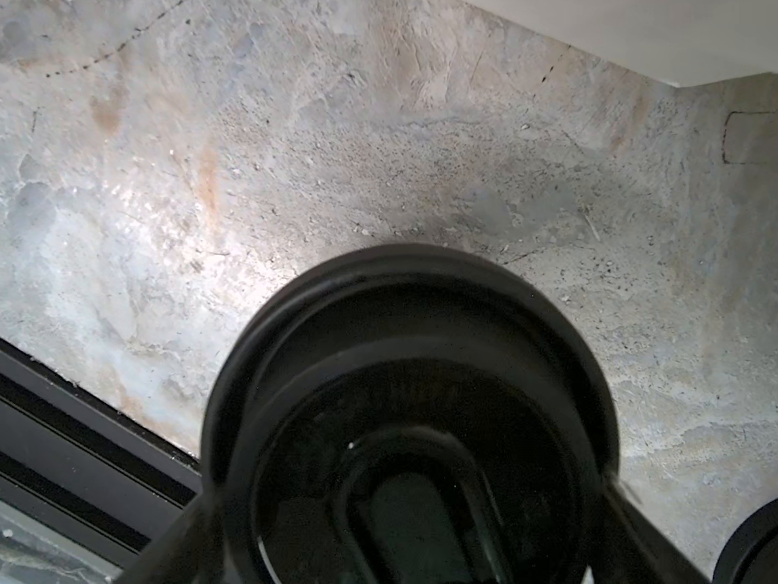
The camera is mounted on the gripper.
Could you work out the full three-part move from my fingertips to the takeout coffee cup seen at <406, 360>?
1 millimeter right, 38 millimeters up, 0 millimeters forward.
